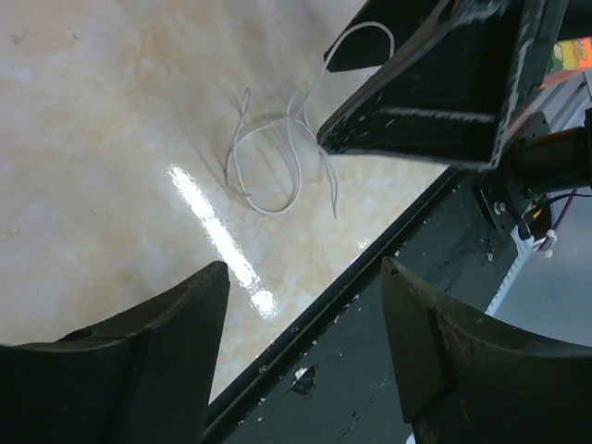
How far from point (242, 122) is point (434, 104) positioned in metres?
0.116

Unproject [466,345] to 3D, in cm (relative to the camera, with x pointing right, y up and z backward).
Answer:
(3.2, -2.4, -6.9)

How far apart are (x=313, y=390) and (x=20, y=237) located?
17.8 centimetres

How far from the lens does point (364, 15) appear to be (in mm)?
217

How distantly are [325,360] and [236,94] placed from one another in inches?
6.97

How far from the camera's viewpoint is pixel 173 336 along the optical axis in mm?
88

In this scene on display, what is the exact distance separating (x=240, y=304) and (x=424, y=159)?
0.127m

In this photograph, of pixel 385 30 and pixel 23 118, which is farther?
pixel 385 30

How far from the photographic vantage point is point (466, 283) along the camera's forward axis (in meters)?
0.327

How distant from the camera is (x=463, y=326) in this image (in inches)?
3.15

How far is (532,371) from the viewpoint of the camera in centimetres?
4.9

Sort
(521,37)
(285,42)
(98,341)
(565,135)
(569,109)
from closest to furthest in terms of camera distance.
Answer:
(98,341) < (521,37) < (285,42) < (565,135) < (569,109)

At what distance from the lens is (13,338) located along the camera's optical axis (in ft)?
0.488

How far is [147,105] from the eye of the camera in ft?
0.616

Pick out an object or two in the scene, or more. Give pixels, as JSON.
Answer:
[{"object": "whitish hair-thin cable", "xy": [294, 157]}]

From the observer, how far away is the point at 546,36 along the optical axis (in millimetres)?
113

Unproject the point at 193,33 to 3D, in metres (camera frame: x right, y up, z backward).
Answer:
(-0.061, 0.109, -0.206)

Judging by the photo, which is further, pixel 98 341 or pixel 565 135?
pixel 565 135
